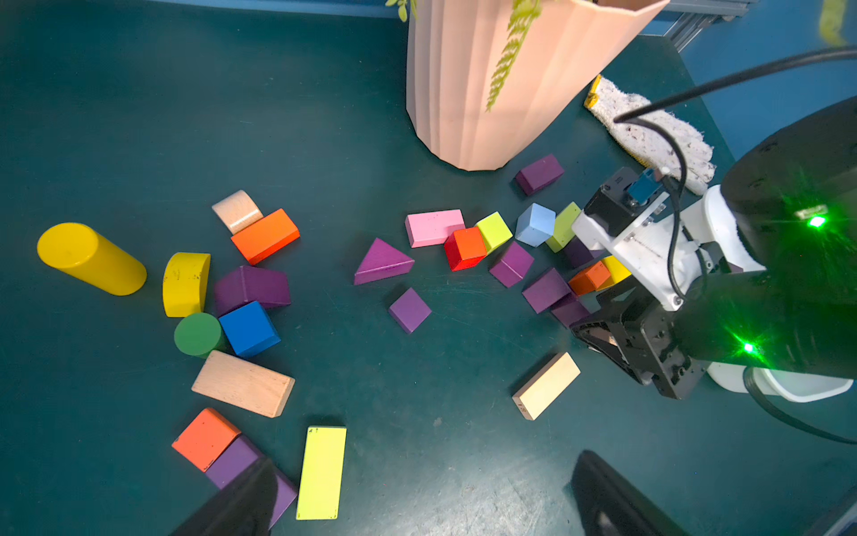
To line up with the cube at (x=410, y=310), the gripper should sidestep left.
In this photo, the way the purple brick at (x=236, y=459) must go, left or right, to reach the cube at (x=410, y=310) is right.
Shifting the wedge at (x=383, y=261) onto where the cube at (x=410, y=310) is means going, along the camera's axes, 0.024 m to the right, 0.041 m down and 0.009 m forward.
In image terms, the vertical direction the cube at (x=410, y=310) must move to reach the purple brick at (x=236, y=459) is down.
